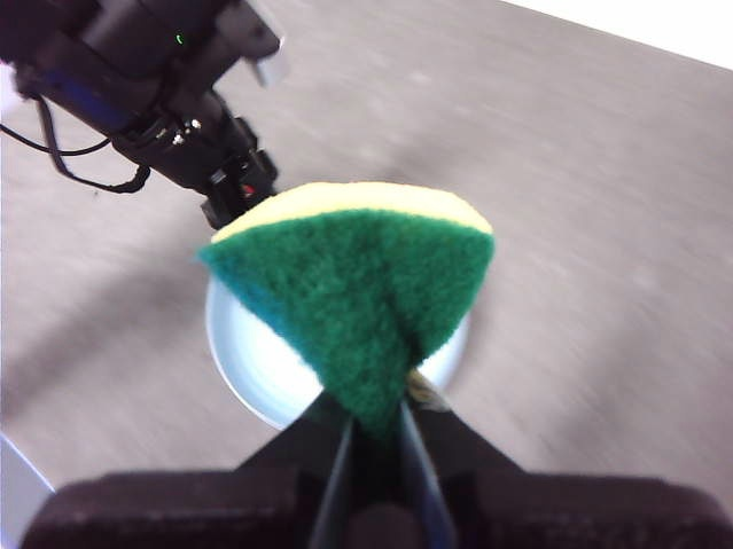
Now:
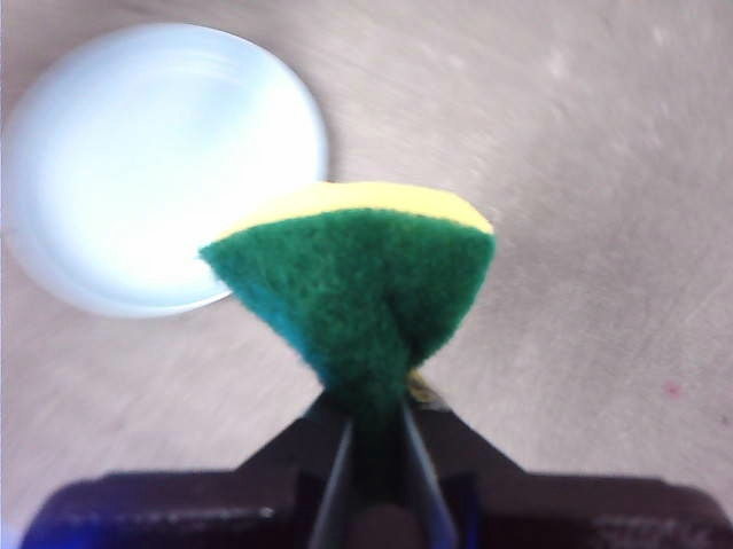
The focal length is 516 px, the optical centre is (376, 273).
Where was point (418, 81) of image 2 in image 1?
[541, 278]
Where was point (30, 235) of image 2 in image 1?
[240, 355]
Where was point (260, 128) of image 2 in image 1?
hidden
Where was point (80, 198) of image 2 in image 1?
hidden
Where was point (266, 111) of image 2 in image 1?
hidden
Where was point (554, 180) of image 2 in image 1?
[659, 371]
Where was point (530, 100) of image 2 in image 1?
[637, 302]
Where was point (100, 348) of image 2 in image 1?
hidden
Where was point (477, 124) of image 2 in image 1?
[590, 316]
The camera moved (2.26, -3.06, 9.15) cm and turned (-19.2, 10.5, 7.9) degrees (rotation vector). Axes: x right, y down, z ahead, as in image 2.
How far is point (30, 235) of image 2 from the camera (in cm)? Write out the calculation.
In image 1: (240, 355)
Lens distortion: small
Without the rotation = (240, 355) rotated by (19.2, -10.5, -7.9) degrees = (134, 206)
Shift in x = 134 - 30 = 104 px
Pixels from centre = 134 - 376 = -242 px
Depth = (focal length * move right - pixels from centre * move ahead) / shift = (516 * 2.26 - (-242) * 9.15) / 104 = (1166.16 - (-2214.3)) / 104 = 3380.46 / 104 = 32.5 cm
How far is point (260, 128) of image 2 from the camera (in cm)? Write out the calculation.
In image 1: hidden, so can't triangulate
Depth ~ 36.3 cm
